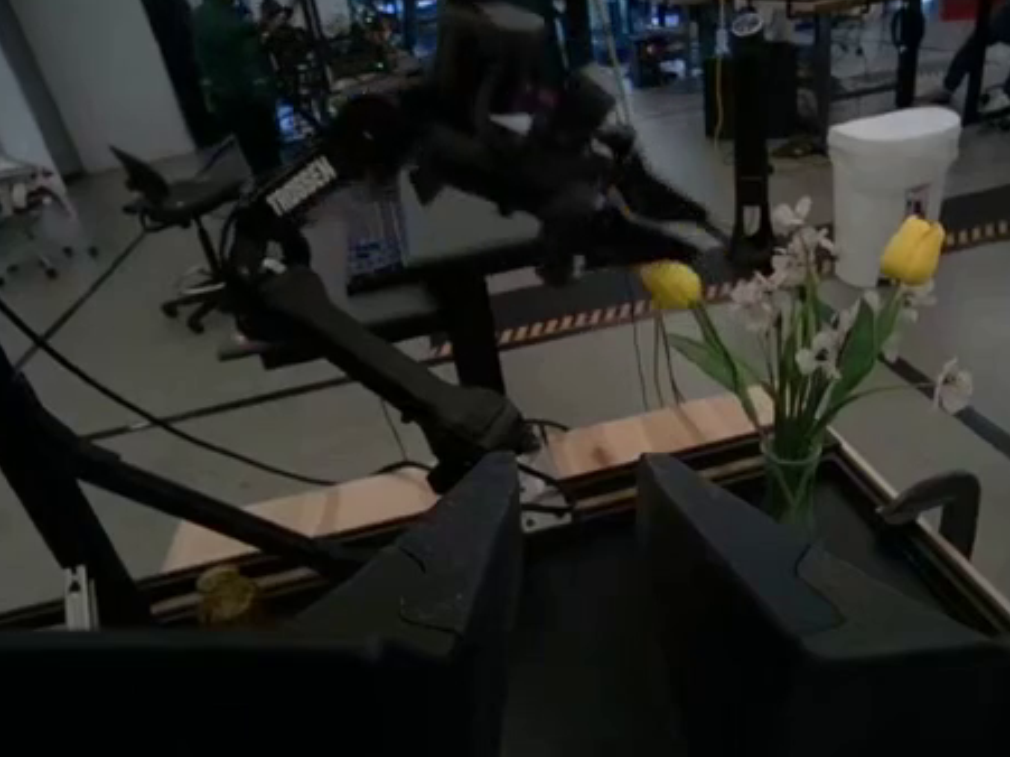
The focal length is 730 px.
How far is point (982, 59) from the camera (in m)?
4.295
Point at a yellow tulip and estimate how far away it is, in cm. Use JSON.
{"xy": [914, 249], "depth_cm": 50.7}
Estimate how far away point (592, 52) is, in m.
1.293
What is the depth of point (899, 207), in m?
2.705
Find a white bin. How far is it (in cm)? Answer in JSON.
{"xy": [894, 151], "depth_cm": 258.8}
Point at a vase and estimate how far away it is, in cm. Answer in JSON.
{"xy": [793, 455], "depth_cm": 57.8}
